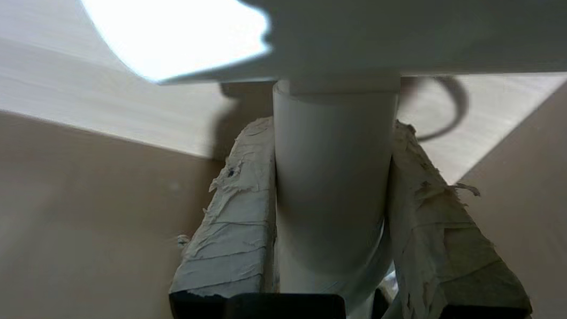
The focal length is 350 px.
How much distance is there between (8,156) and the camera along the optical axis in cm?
20.3

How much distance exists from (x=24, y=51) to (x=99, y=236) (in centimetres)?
11.0

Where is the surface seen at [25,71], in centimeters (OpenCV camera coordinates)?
(-14.7, -5.0, 20.0)

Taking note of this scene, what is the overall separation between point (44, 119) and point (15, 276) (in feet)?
0.330

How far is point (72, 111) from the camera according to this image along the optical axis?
8.53 inches

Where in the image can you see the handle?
(332, 181)

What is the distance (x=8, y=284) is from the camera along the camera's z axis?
16.3 cm

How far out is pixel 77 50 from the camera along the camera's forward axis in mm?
191

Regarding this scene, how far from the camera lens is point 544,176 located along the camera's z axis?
18.8 cm

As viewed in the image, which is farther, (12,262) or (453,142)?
(453,142)

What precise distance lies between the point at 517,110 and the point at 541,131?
2.1 centimetres

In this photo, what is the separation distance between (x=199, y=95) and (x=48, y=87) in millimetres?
88

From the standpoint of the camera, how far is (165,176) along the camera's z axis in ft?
0.741

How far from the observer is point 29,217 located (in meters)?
0.184

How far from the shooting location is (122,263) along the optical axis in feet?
0.601

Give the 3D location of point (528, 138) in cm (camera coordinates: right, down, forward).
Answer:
(15.0, -1.3, 20.2)
